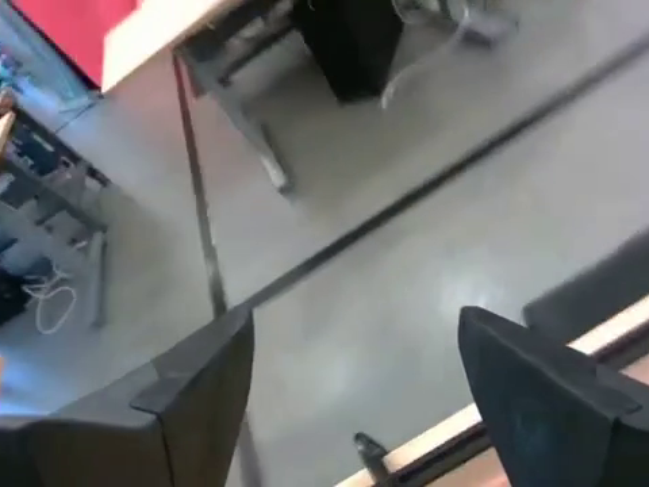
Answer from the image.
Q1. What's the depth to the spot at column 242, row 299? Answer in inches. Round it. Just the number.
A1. 74

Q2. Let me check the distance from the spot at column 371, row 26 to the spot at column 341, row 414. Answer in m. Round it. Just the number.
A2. 1.77

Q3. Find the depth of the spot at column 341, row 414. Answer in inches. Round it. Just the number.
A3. 55

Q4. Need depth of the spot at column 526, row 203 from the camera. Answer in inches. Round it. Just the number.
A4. 59

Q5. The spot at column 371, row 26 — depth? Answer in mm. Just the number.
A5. 2129

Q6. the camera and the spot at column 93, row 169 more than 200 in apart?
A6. No

